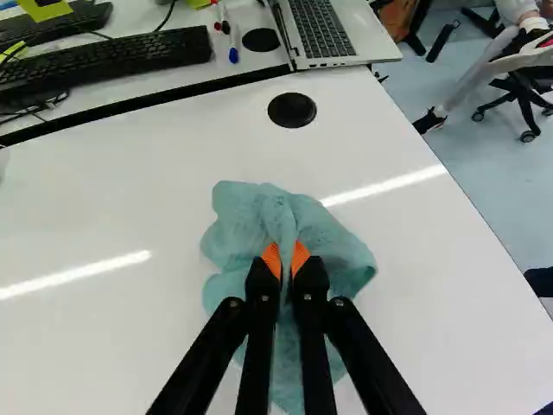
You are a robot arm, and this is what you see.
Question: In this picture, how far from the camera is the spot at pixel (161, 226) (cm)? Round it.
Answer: 29 cm, roughly.

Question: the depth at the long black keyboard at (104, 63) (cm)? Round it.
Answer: 38 cm or so.

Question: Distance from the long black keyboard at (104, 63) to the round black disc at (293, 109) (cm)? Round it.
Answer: Straight line: 37 cm.

